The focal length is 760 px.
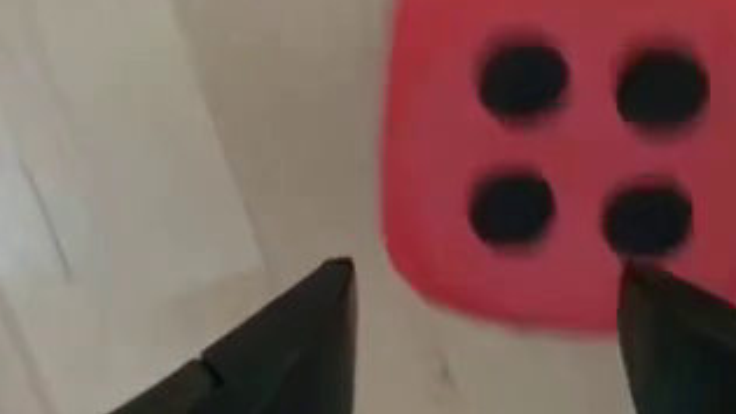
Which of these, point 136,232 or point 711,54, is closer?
point 711,54

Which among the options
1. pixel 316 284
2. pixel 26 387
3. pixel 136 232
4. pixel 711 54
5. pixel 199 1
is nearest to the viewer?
pixel 316 284

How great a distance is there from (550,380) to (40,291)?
17.0 cm

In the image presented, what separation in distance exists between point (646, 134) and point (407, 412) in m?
0.14

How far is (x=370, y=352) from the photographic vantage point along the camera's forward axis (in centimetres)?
24.4

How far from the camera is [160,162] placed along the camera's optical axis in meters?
0.24

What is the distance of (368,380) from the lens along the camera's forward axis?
0.25 m

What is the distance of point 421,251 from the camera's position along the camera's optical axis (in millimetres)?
153

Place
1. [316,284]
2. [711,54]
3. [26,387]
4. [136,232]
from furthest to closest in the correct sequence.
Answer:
1. [26,387]
2. [136,232]
3. [711,54]
4. [316,284]

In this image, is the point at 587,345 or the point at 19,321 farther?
the point at 19,321

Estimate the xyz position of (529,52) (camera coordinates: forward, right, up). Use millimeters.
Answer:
(138, 30, 29)

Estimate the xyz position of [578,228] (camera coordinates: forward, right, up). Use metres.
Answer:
(0.144, 0.041, -0.004)

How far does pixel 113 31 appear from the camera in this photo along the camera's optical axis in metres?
0.24

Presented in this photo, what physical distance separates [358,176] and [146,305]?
3.34 inches

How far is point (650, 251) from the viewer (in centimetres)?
14.2

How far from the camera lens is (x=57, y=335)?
10.48 inches

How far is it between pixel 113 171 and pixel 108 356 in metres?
0.06

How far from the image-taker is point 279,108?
231mm

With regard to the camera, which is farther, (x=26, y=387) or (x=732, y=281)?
(x=26, y=387)

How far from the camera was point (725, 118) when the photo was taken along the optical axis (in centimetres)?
13.1

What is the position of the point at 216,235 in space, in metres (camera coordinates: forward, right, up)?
(0.245, -0.047, -0.009)

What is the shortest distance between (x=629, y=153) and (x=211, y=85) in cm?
13.8

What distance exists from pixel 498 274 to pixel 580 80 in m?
0.04
